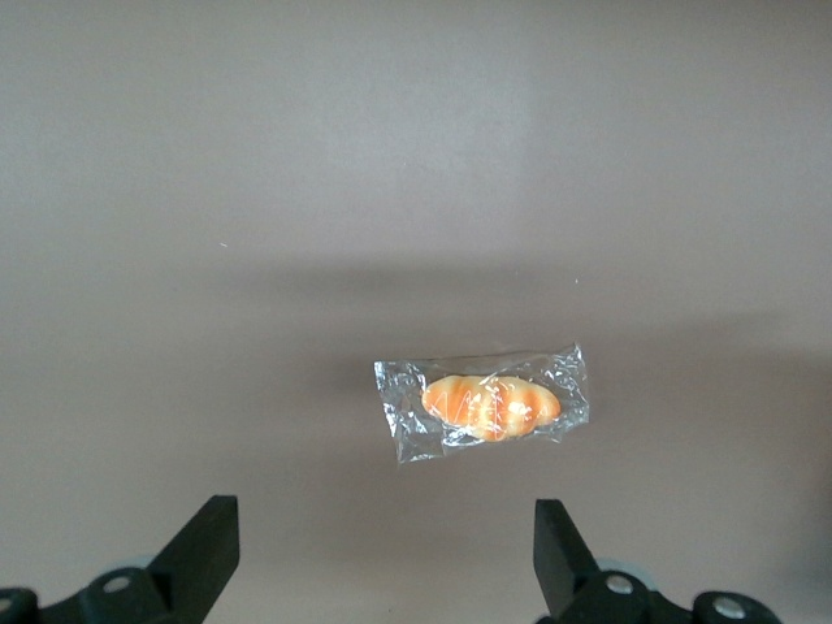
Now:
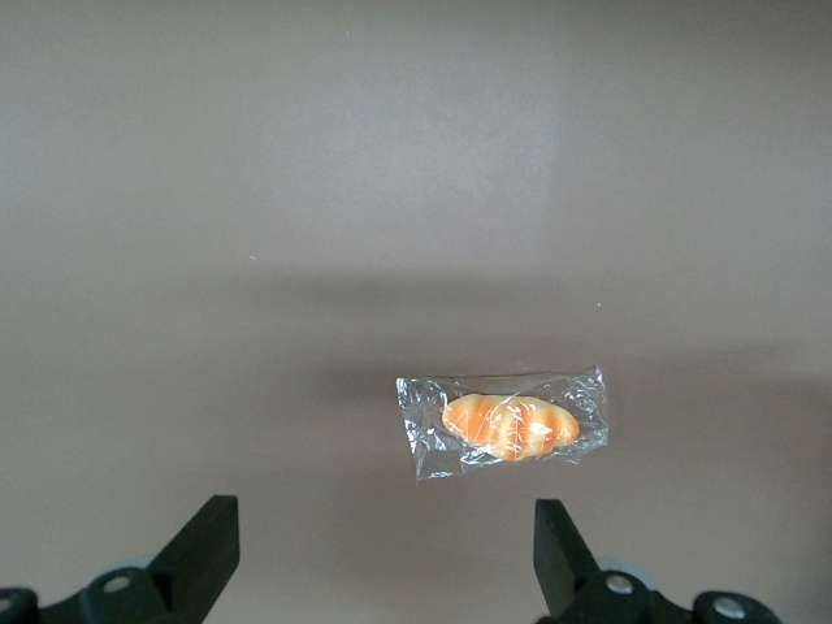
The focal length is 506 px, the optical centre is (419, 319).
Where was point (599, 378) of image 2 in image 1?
[579, 356]
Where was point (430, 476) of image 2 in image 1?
[412, 459]
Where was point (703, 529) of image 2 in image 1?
[689, 504]
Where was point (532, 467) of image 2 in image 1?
[514, 447]
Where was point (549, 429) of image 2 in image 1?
[528, 408]
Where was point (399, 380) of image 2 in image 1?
[377, 363]
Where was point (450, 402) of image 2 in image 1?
[429, 384]
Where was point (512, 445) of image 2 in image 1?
[492, 425]
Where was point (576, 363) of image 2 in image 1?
[555, 341]
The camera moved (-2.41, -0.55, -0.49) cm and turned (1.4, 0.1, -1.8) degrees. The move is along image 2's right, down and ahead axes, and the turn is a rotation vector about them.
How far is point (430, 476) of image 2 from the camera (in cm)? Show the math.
Match in image 1: (412, 459)
Lens distortion: small
Corrected for the turn = (412, 459) rotated by (-1.4, -0.1, 1.8) degrees = (406, 472)
Parallax in x = 406 - 430 = -24 px
Pixels from centre = 406 - 419 = -13 px
Depth = (focal length * move right - pixels from centre * move ahead) / parallax = (506 * (-2.41) - (-13) * (-0.49)) / (-24) = (-1219.46 - 6.37) / (-24) = -1225.83 / (-24) = 51.1 cm
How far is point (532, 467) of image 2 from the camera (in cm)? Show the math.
Match in image 1: (514, 447)
Lens distortion: small
Corrected for the turn = (514, 447) rotated by (-1.4, -0.1, 1.8) degrees = (509, 463)
Parallax in x = 509 - 532 = -23 px
Pixels from centre = 509 - 419 = 90 px
Depth = (focal length * move right - pixels from centre * move ahead) / parallax = (506 * (-2.41) - 90 * (-0.49)) / (-23) = (-1219.46 - (-44.1)) / (-23) = -1175.36 / (-23) = 51.1 cm
